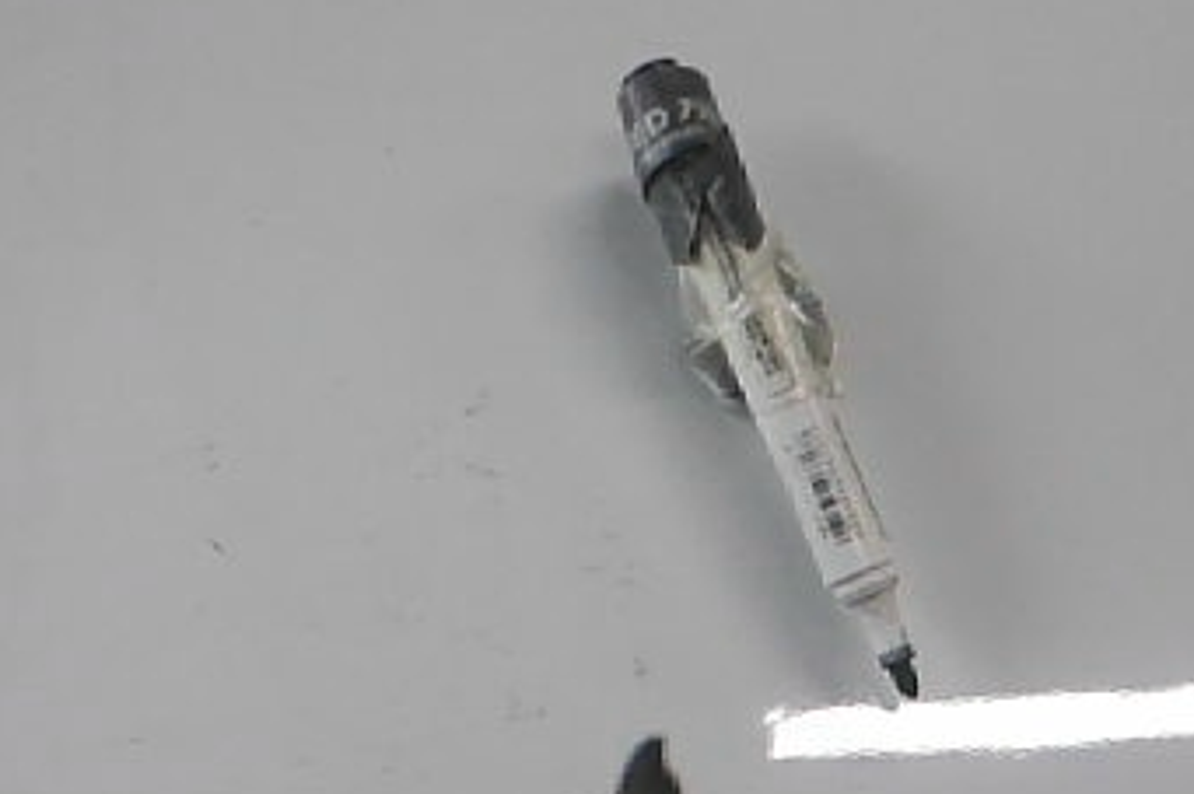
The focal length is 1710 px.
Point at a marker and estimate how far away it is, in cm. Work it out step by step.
Location: (751, 302)
Opposite edges: (666, 60), (850, 611)
Span in the image = sqrt((850 - 666)**2 + (611 - 60)**2) = 581 px
Actual span ~ 11.5 cm
Depth = focal length * actual span / span in the image = 1710 * 11.5 / 581 = 33.8 cm
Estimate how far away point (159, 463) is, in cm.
36.3
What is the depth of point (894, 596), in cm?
33.9
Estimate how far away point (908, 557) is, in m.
0.356
